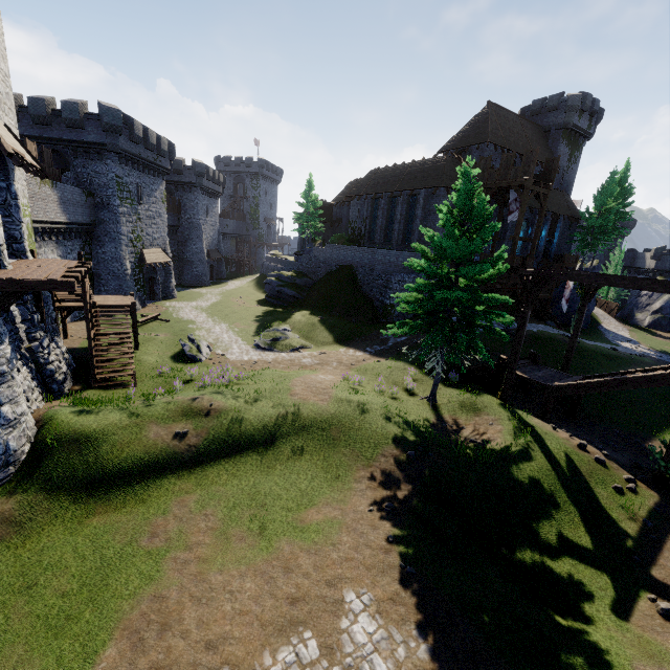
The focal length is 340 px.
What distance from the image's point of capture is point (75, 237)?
26531mm

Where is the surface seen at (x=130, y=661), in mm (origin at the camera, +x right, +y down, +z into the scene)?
(-3890, 6198, 6367)

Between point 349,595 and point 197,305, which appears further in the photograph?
point 197,305

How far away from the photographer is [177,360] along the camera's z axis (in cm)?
2136

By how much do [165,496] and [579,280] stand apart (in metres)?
17.2

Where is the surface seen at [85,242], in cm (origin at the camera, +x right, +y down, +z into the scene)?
(-2126, -789, 2853)

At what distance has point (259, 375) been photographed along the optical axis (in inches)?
758

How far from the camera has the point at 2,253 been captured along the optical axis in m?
10.9

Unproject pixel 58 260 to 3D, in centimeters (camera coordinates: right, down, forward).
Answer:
(-1192, -322, 1442)

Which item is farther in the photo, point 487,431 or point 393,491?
point 487,431

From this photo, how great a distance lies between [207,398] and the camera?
1420 cm

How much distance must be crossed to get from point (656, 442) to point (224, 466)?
2071cm

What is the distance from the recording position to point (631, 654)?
6875mm

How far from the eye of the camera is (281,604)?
297 inches

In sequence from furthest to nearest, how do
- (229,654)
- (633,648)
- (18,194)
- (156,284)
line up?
(156,284) → (18,194) → (633,648) → (229,654)

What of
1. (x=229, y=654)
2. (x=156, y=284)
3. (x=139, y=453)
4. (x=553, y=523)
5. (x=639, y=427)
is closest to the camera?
(x=229, y=654)

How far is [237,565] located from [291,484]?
334cm

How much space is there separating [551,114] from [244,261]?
50.9 meters

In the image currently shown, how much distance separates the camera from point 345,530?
32.0 feet

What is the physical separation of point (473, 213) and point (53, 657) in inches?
687

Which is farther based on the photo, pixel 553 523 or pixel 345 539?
pixel 553 523

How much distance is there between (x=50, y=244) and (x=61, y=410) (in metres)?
17.6

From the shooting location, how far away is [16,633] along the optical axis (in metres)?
6.80
